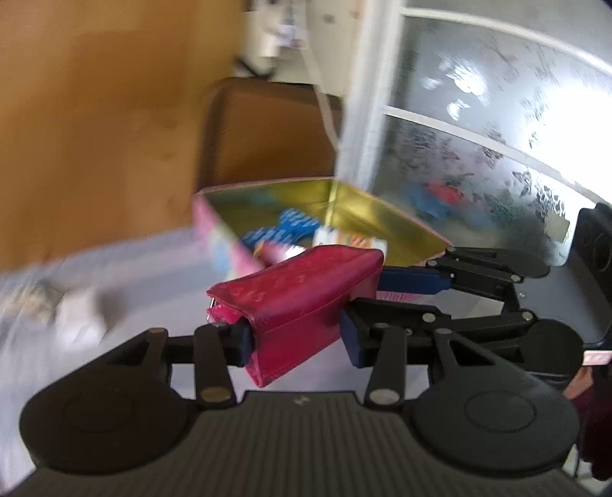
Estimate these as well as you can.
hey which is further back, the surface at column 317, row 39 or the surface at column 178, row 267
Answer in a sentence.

Checking the surface at column 317, row 39 against the surface at column 178, row 267, the farther from the camera turns out to be the surface at column 317, row 39.

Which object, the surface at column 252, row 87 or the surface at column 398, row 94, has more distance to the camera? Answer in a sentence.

Seen from the camera, of the surface at column 252, row 87 and the surface at column 398, row 94 the further one is the surface at column 398, row 94.

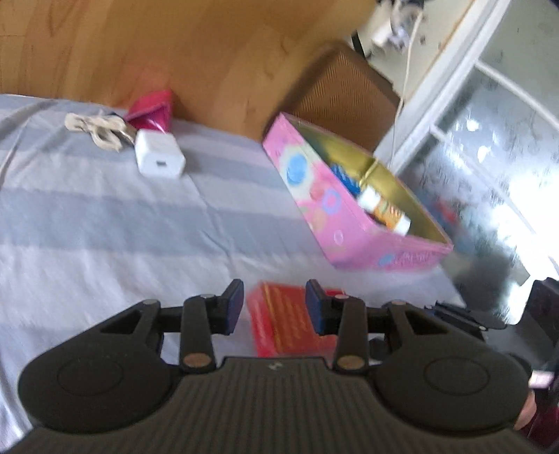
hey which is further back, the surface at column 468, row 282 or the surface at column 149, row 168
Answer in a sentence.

Checking the surface at column 468, row 282 against the surface at column 149, row 168, the farther from the camera turns out to be the surface at column 468, row 282.

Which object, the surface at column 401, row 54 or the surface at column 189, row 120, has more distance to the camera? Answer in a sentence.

Seen from the camera, of the surface at column 401, row 54 and the surface at column 189, row 120 the further one is the surface at column 401, row 54.

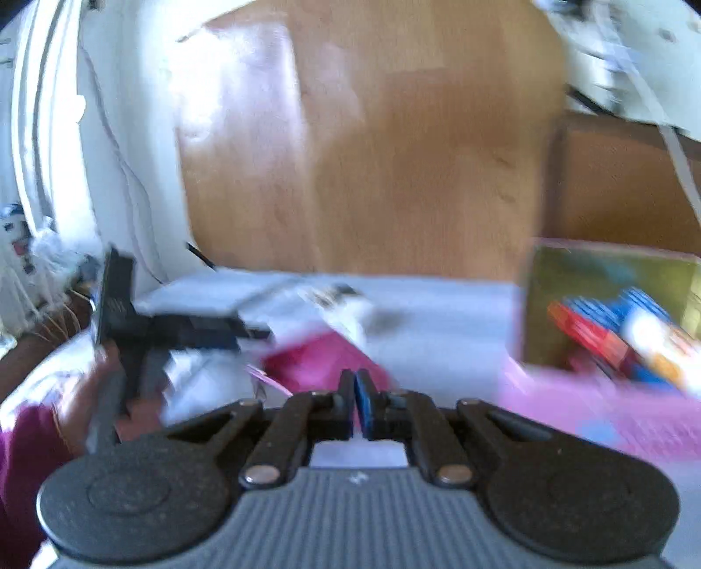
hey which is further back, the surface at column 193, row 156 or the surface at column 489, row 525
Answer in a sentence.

Checking the surface at column 193, row 156 against the surface at column 489, row 525, the farther from the camera turns out to be the surface at column 193, row 156.

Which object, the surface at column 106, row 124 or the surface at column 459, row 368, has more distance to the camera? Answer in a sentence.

Seen from the camera, of the surface at column 106, row 124 and the surface at column 459, row 368 the further one is the surface at column 106, row 124.

